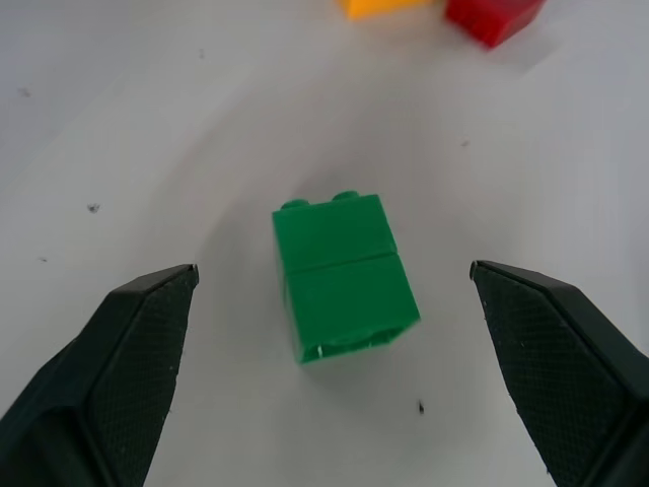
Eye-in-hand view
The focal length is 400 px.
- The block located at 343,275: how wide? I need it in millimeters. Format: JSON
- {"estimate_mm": 33}
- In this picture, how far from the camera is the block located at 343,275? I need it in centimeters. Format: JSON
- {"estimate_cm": 10.7}
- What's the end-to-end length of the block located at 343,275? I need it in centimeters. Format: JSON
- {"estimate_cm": 4.7}
